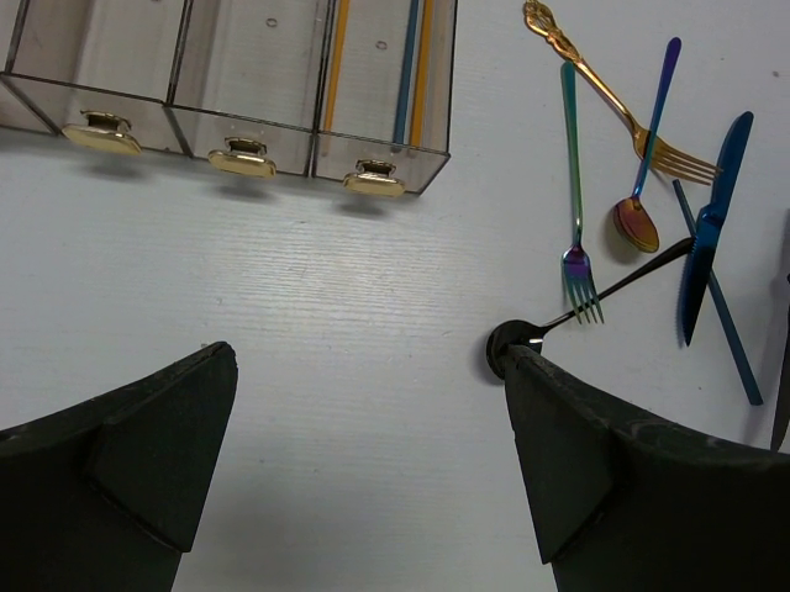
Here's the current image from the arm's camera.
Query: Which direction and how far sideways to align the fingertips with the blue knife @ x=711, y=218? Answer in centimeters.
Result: Right 26.6 centimeters.
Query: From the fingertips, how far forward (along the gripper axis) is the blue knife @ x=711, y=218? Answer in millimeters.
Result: ~215 millimeters.
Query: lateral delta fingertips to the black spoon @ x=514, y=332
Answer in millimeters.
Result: Right 92 millimeters.
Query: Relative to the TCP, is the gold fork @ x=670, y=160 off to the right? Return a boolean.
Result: True
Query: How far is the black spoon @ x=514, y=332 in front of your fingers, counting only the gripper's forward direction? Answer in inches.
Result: ~4.4 inches.
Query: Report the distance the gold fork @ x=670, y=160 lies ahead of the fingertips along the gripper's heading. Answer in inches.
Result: ~10.0 inches.
